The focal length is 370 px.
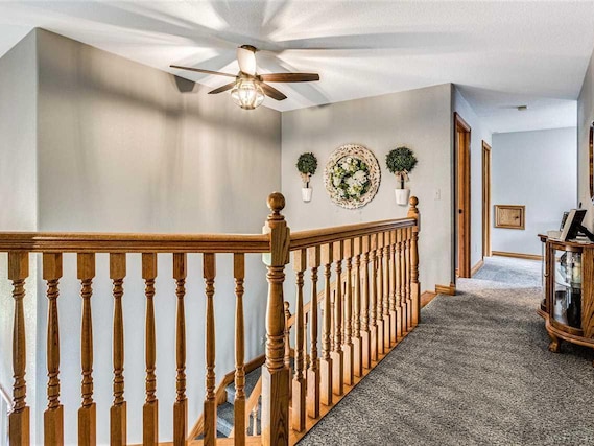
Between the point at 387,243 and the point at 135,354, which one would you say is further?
the point at 135,354

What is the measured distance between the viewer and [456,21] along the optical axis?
2.49m

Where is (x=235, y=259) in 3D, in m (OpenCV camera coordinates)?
(-0.24, 0.14, 1.47)

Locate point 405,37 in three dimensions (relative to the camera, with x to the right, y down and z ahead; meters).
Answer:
(0.81, -1.38, 2.74)

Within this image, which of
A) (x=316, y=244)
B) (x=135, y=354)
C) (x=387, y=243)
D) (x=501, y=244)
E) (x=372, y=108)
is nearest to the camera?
(x=316, y=244)

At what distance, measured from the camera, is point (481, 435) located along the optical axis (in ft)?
5.20

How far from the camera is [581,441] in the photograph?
152cm

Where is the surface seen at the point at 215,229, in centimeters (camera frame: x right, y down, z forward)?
(-91, 7, 423)

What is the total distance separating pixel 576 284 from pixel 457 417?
4.24 ft

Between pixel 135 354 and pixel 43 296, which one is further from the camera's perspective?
pixel 135 354

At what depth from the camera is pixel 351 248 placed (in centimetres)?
206

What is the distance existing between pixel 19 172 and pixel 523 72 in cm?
438

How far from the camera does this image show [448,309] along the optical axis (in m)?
3.32

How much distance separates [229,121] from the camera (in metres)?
4.38

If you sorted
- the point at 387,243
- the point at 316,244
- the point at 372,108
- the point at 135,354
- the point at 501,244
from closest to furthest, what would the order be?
the point at 316,244 → the point at 387,243 → the point at 135,354 → the point at 372,108 → the point at 501,244

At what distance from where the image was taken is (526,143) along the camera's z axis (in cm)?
627

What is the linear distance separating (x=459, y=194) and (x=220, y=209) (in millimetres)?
3003

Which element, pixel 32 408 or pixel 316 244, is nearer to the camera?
pixel 316 244

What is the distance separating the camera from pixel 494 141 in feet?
21.6

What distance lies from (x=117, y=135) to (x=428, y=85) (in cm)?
307

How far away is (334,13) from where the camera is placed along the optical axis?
2409 mm

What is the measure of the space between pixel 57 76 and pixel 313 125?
288 cm

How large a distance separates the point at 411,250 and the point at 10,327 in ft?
10.6
